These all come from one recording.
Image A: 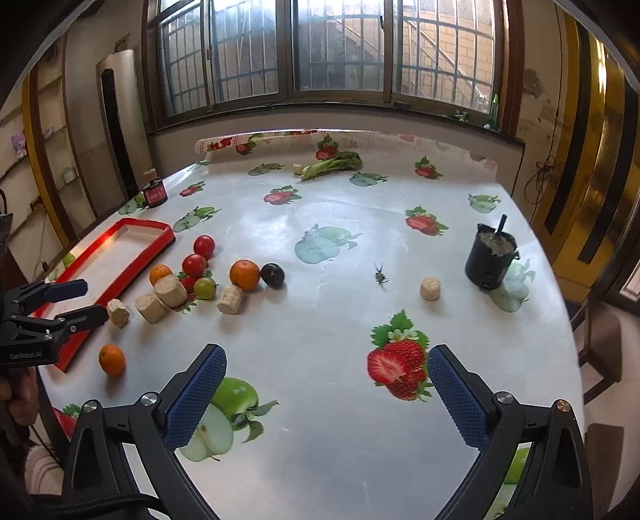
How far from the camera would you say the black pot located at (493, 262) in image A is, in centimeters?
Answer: 24.1 centimeters
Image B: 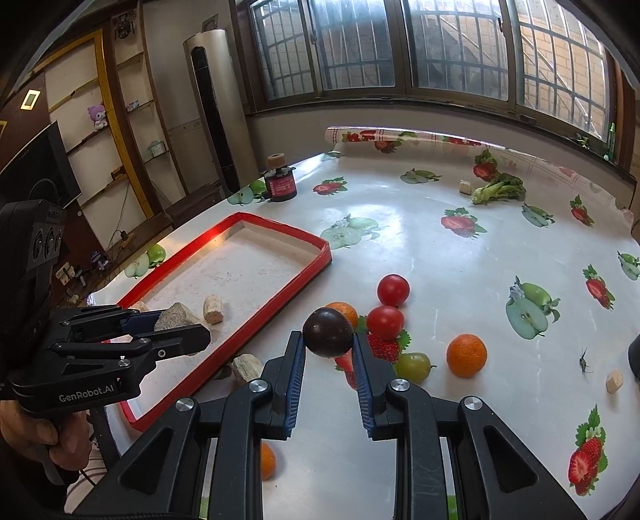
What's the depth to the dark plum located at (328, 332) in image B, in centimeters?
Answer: 11.2 centimeters
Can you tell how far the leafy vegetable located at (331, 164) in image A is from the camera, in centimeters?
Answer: 52.3 centimeters
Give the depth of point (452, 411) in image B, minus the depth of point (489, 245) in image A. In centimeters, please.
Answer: -17.5 centimeters
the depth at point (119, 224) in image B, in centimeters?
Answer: 150.8 centimeters
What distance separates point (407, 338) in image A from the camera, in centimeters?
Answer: 22.6 centimeters
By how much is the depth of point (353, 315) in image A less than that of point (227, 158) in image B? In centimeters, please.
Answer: 147.7 centimeters
